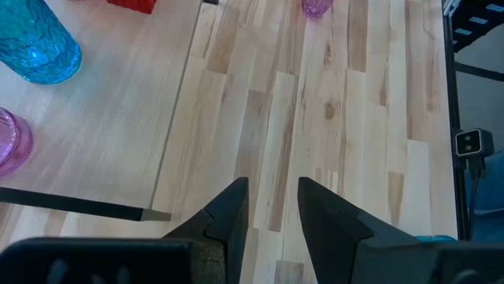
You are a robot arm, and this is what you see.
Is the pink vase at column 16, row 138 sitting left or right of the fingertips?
left
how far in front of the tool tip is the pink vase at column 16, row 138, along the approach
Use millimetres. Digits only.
116
